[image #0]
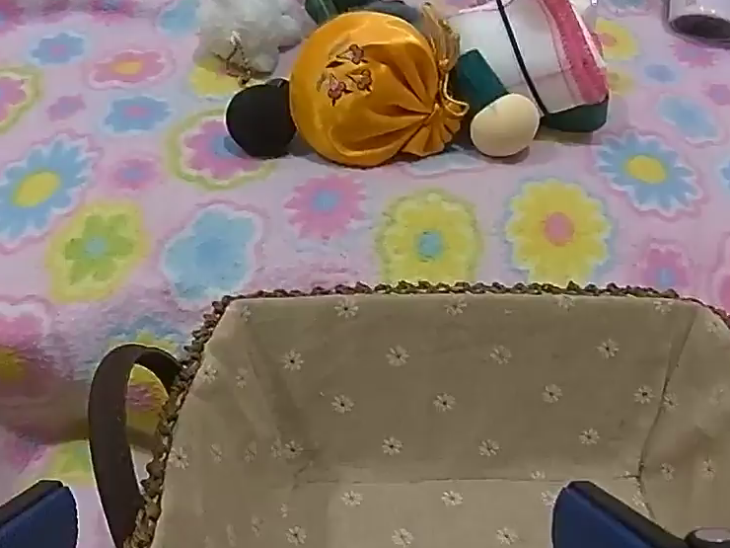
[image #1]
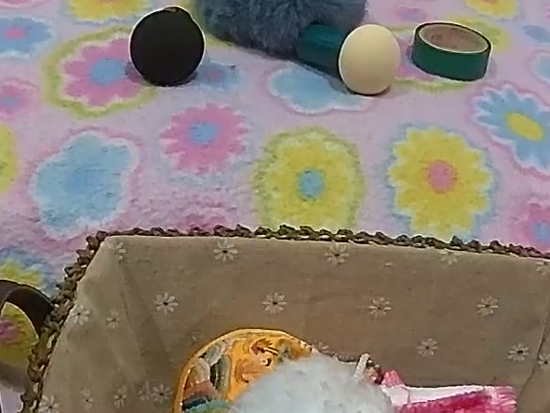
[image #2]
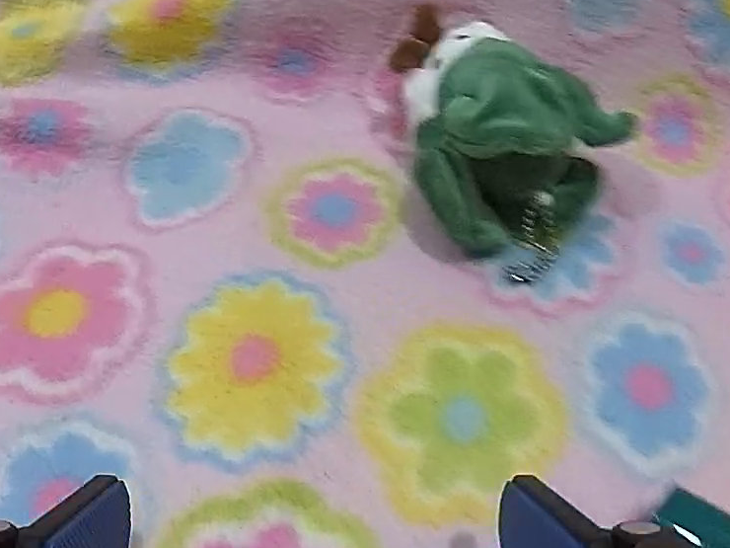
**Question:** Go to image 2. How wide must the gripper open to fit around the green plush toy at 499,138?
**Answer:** I'd say 3.1 in.

